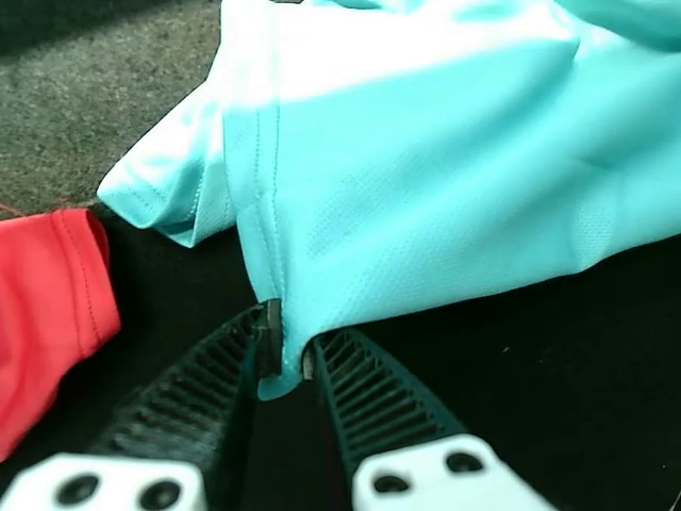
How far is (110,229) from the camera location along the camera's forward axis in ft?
0.74

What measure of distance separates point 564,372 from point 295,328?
0.17 metres

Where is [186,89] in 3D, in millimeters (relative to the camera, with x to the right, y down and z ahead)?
(-63, -70, 214)

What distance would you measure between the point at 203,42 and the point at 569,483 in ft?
0.91

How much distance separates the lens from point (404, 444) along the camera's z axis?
0.280 ft

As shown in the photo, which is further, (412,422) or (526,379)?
(526,379)

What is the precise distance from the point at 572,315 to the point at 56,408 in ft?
0.86

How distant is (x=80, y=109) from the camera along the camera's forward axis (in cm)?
22.0

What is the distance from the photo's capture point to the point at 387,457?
0.08m

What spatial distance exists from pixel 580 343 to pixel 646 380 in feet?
0.12

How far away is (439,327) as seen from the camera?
240 mm

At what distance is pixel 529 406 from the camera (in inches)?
9.55

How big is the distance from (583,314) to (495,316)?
42 millimetres

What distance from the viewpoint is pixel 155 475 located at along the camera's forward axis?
0.241 feet

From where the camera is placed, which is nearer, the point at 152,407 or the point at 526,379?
the point at 152,407

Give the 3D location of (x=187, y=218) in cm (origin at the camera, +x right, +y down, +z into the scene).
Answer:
(-6.1, -1.3, 21.1)

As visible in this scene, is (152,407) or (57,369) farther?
(57,369)

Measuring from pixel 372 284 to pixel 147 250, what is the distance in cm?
13.7

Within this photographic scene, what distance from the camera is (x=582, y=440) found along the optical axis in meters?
0.24

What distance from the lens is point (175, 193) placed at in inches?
7.76

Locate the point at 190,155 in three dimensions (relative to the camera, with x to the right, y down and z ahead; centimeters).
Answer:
(-5.5, -3.7, 19.4)
